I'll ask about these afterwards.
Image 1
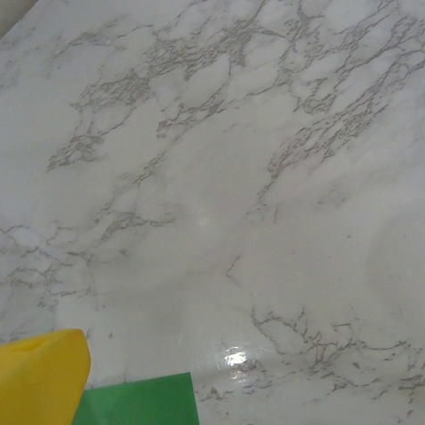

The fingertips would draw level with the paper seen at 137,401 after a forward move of 2.9 inches.
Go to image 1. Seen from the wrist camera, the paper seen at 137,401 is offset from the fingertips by 2.9 inches left.
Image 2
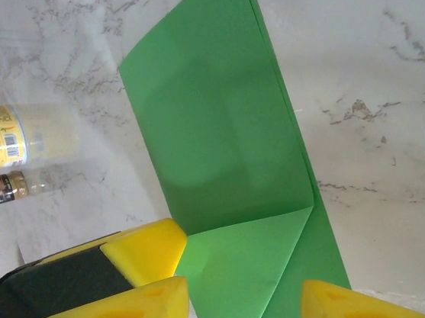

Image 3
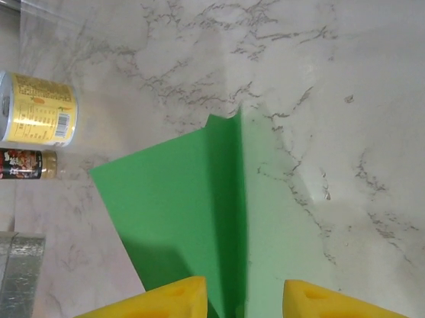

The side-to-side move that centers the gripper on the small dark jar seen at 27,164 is 10.3 inches left.
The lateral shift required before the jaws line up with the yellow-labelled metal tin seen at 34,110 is 8.6 inches left.
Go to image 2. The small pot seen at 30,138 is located 14.0 inches from the end effector's fingertips.
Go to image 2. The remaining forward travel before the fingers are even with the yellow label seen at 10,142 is 10.0 inches.
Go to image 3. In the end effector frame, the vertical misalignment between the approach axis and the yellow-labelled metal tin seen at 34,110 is 0.3 inches up.
